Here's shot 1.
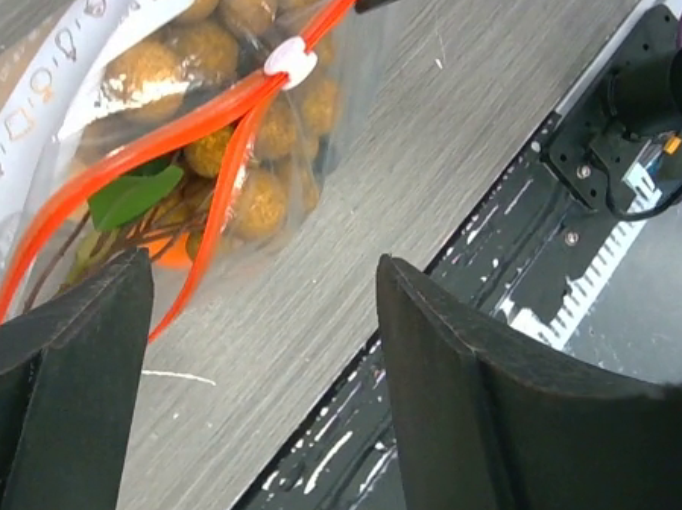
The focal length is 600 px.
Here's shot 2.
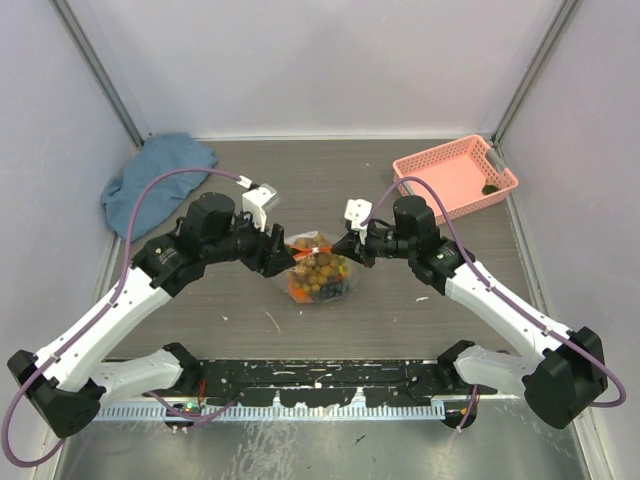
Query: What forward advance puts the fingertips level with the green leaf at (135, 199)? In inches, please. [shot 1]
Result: 1.7 inches
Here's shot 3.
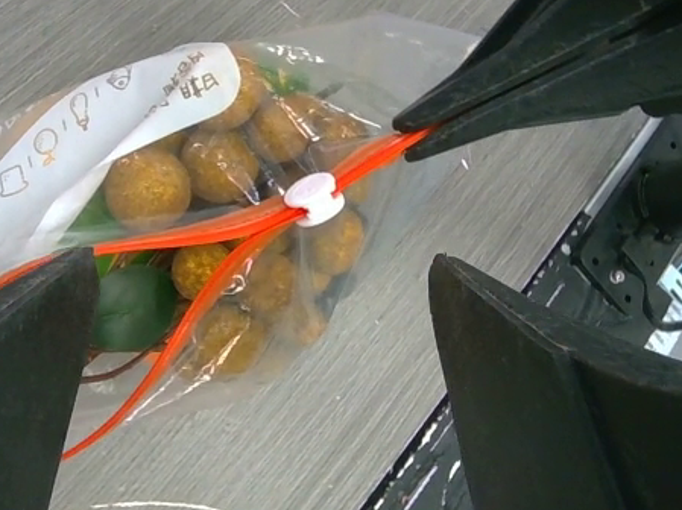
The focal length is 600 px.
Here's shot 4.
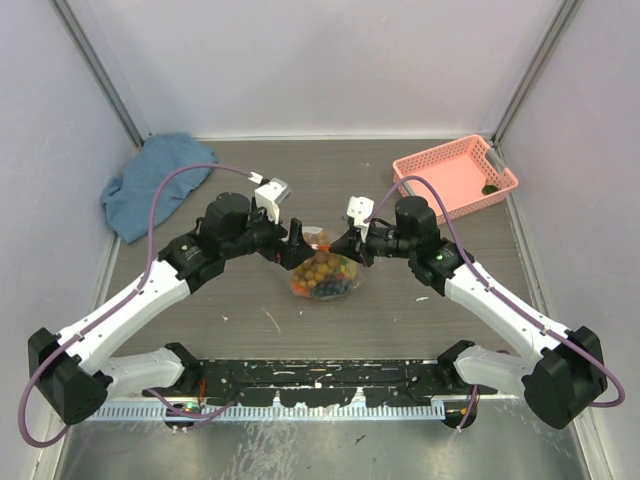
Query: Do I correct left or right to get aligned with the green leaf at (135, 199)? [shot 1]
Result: left
